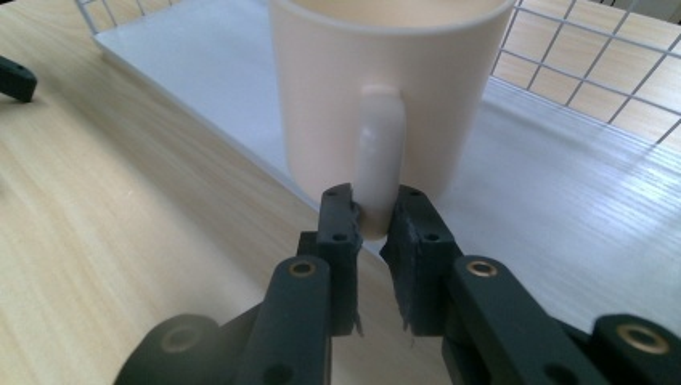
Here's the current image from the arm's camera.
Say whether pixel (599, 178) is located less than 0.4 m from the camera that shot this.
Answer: yes
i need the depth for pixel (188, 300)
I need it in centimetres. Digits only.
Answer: 15
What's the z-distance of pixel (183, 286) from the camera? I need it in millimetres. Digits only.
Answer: 158
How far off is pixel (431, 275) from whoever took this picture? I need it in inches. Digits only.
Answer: 3
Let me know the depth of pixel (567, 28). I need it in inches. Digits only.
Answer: 12
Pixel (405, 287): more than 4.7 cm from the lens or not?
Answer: yes
